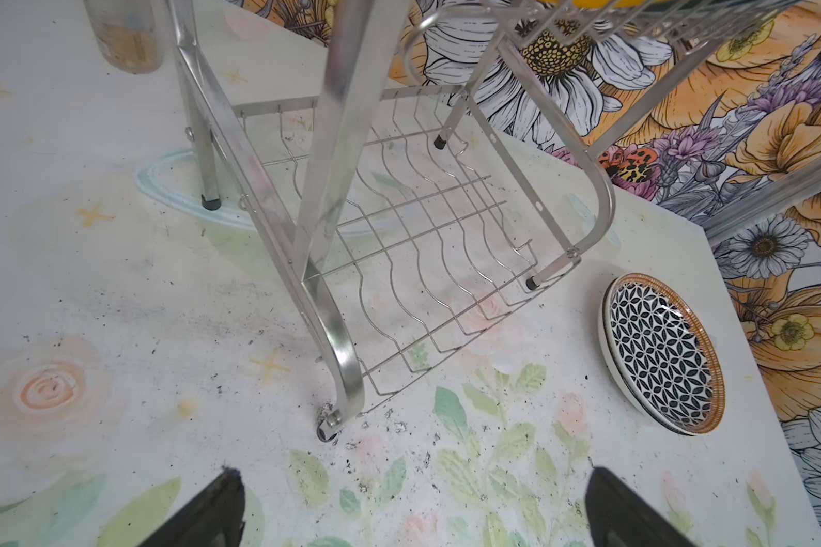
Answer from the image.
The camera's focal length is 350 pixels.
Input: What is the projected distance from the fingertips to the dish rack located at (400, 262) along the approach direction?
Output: about 0.301 metres
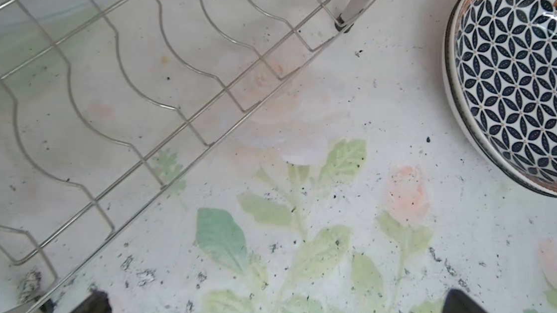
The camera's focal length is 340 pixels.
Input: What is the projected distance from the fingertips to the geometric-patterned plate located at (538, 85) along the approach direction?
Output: about 0.258 metres
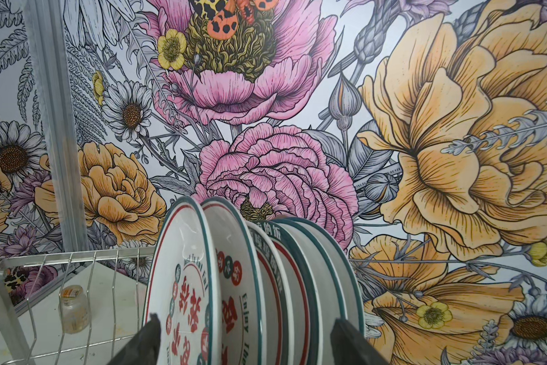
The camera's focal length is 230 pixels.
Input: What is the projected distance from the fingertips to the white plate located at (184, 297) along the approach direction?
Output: about 0.071 metres
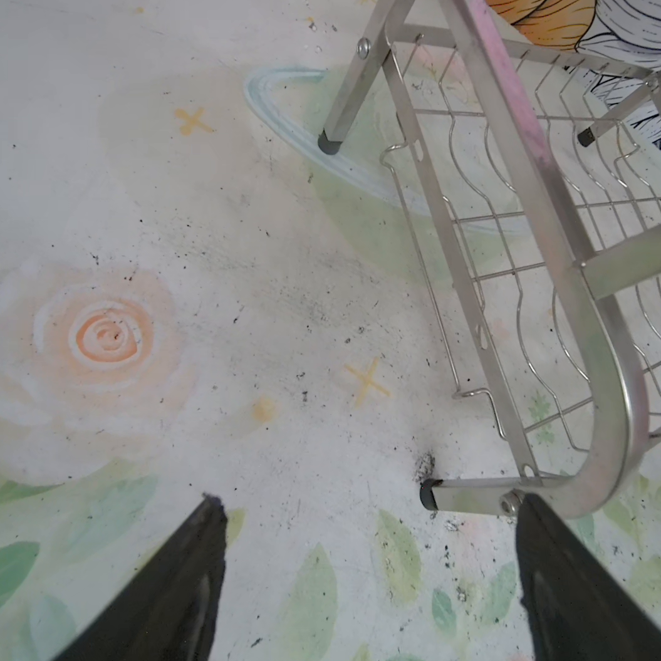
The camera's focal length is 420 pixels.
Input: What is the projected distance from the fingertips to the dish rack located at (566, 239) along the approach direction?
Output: about 0.064 metres
